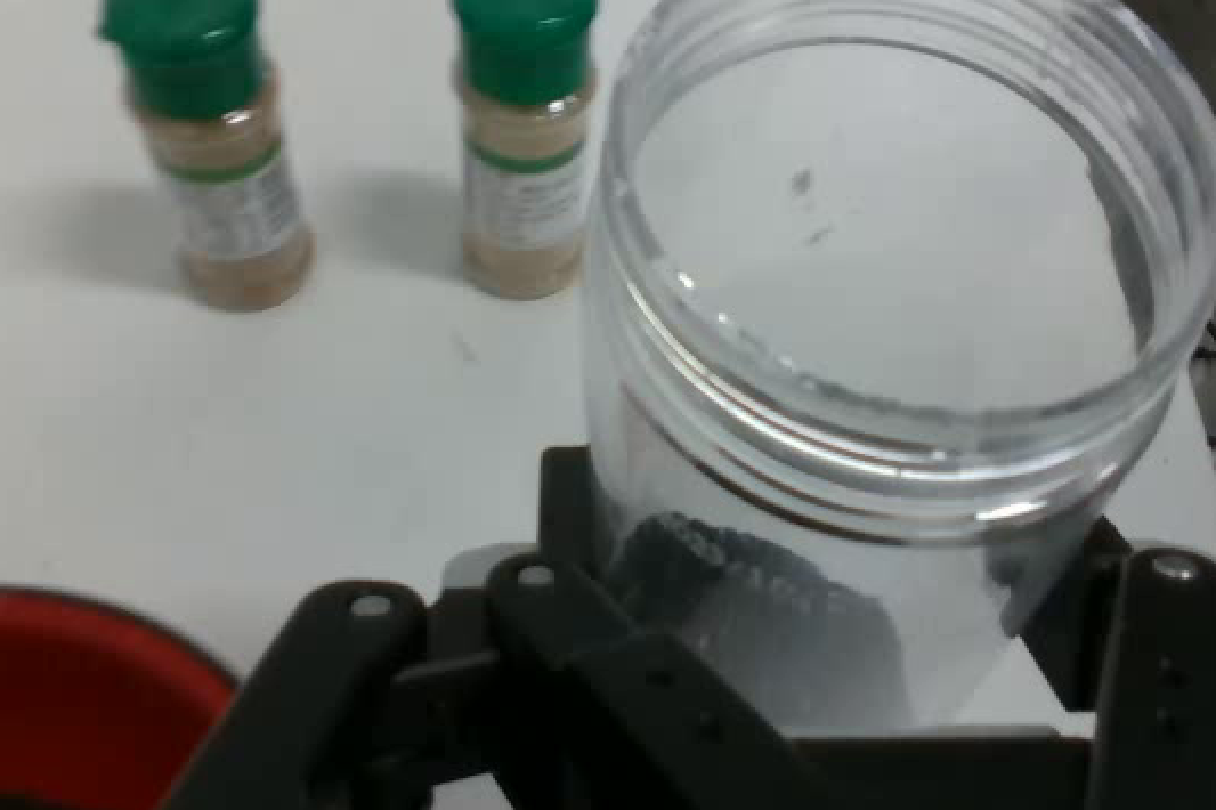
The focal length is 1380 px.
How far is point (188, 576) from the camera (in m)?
0.350
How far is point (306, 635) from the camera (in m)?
0.134
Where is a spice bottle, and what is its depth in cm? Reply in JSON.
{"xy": [179, 12], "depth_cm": 31.7}
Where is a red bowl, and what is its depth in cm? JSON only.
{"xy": [53, 697], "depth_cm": 29.0}
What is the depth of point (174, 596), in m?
0.347
